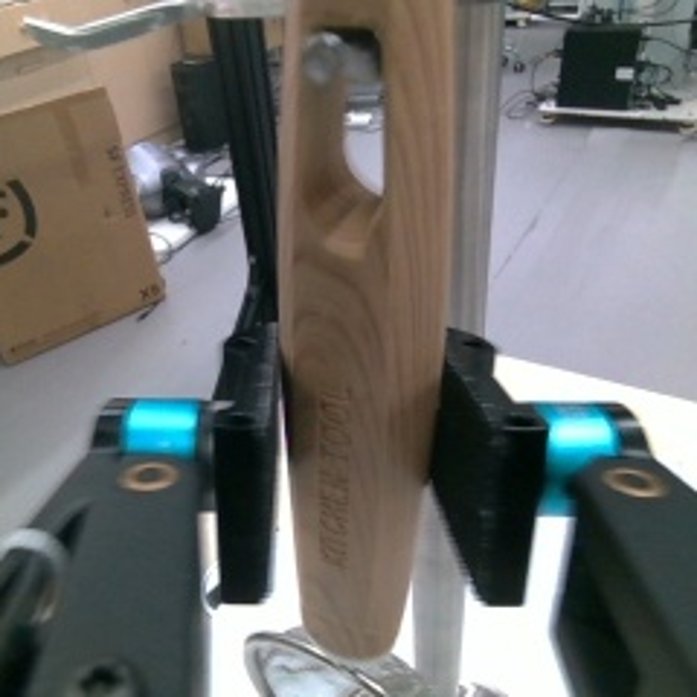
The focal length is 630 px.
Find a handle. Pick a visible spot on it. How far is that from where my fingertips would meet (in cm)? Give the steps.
Where the fingertips would meet: at (344, 389), depth ~ 11.4 cm
Handle: at (364, 239), depth ~ 8.5 cm
Ahead = object depth - fingertip depth = 8.5 - 11.4 = -2.9 cm
Right of the fingertips ~ 0.0 cm
Down from the fingertips ~ -2.2 cm
Straight-line distance = sqrt(ahead**2 + right**2 + down**2) = sqrt((-2.9)**2 + 0.0**2 + (-2.2)**2) = 3.6 cm
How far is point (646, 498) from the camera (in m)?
0.068
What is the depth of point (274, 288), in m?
1.468
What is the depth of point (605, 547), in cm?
6.3
